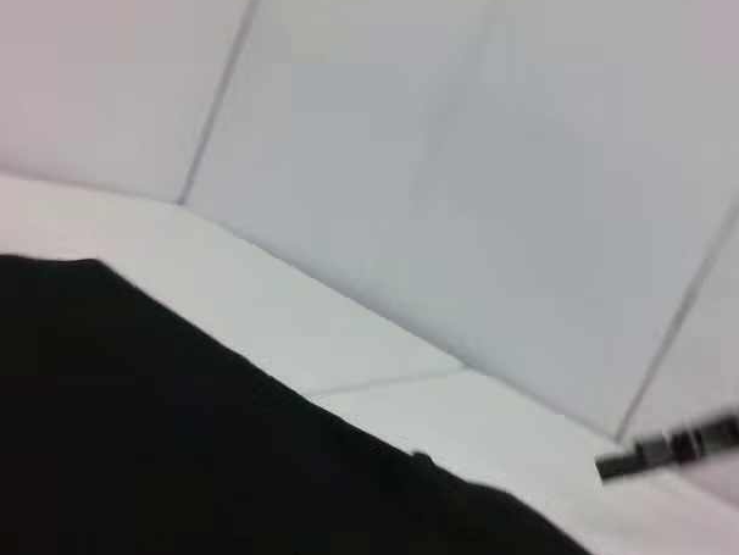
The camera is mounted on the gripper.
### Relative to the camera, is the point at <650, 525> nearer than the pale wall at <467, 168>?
Yes

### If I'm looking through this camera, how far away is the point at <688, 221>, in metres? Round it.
0.80 metres

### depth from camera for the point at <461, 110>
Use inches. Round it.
36 inches

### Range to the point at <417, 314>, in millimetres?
950 millimetres

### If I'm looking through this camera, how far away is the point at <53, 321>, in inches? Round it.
22 inches

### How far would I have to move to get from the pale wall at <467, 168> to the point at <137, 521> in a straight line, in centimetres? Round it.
65 centimetres

